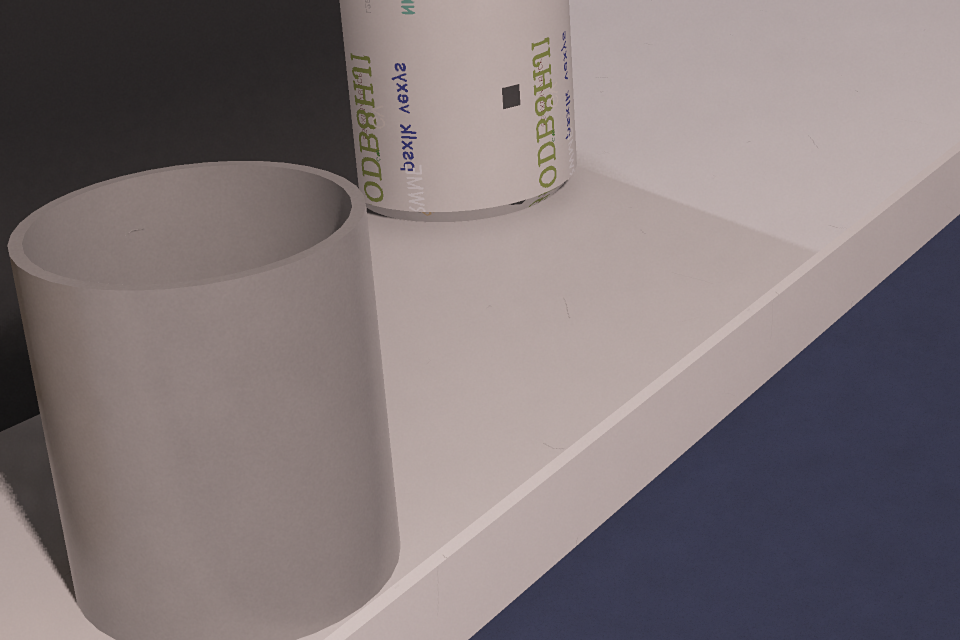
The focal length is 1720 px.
In this photo, does the mug at pixel x=212, y=398 lie less than 0.6 m from the point the shot was taken from?
=> yes
What is the range offset of the point at x=747, y=32 behind the point at x=384, y=202, in m?
=> approximately 0.198 m
Judging by depth only, is the point at x=59, y=95 nearer to the viewer than the point at x=333, y=580?
=> no
Quick one: depth of the point at x=753, y=474, in m?
=> approximately 1.822 m
